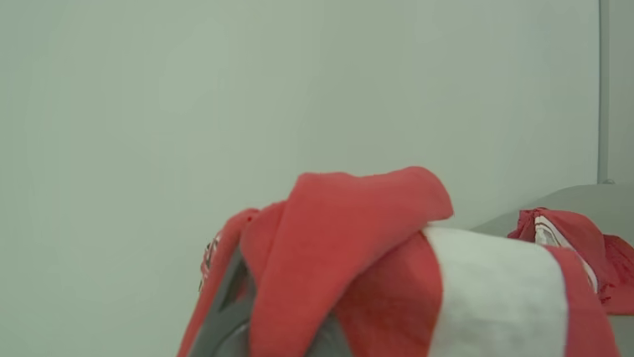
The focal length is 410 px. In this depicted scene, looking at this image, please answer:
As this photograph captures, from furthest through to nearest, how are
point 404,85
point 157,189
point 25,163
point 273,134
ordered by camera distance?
point 404,85, point 273,134, point 157,189, point 25,163

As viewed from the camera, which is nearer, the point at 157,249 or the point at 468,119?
the point at 157,249

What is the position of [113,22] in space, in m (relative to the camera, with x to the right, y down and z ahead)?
(-0.258, -0.200, 0.514)

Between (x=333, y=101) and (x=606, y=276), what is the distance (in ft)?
1.614

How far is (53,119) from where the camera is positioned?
1.555 feet

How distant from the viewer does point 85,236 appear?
49.9 centimetres

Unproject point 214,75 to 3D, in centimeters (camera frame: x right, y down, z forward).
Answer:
(-15.1, -15.2, 61.2)

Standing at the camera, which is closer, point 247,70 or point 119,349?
point 119,349

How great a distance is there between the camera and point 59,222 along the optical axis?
0.480 m

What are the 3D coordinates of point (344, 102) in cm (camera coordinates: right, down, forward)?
(5.1, -13.7, 78.2)

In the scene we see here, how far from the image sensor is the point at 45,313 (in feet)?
1.527

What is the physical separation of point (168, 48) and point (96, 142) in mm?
164

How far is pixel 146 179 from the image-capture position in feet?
1.812

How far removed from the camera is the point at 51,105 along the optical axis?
472 millimetres

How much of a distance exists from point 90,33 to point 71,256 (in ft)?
0.932

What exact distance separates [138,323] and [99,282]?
0.284 ft

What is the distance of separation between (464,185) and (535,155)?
339 mm

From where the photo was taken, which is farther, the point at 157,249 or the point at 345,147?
the point at 345,147

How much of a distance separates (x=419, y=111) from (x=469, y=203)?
0.313 metres

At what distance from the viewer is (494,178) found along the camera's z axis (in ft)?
3.788

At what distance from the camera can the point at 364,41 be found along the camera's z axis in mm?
802

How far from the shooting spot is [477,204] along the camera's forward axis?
111.0 centimetres

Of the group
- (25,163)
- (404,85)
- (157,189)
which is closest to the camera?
(25,163)
